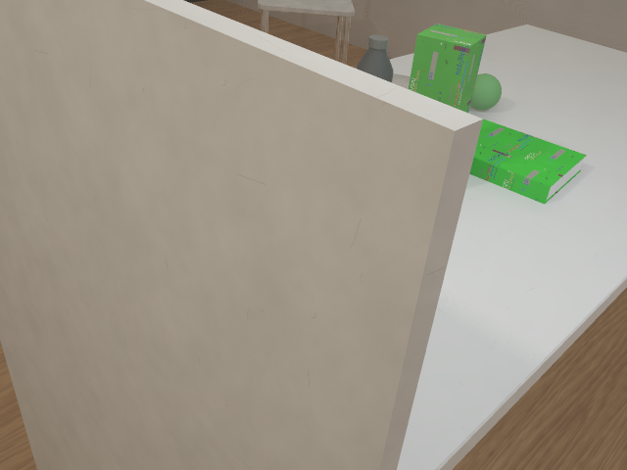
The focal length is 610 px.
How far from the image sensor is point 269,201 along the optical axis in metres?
0.326

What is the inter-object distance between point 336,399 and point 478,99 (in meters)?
0.876

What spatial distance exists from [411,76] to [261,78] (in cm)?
52.6

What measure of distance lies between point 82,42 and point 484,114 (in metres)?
0.855

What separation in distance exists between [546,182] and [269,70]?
0.656m

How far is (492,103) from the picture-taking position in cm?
110.4

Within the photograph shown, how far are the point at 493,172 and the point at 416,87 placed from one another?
191mm

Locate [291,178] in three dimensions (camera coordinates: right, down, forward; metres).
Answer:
(-0.011, -0.028, 0.306)

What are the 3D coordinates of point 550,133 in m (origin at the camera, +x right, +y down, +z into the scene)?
(0.423, -0.181, 1.068)

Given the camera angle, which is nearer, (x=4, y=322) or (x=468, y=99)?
(x=468, y=99)

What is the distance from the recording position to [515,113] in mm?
1139

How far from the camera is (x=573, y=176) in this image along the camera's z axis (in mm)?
929

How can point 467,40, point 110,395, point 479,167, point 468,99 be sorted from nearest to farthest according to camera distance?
point 110,395 < point 467,40 < point 468,99 < point 479,167

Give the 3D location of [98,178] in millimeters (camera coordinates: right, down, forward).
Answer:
(-168, -44, 479)

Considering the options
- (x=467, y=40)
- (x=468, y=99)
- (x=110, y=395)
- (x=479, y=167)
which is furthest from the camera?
(x=479, y=167)

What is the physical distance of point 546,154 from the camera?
0.925 m

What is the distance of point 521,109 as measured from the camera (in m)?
1.159

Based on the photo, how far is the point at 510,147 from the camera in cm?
93.6

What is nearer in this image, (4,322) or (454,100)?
(454,100)

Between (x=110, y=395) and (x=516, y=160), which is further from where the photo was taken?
(x=516, y=160)

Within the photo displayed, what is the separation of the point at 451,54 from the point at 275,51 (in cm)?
51.1

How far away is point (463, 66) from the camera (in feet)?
2.435

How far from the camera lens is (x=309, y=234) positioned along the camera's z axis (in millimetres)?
312
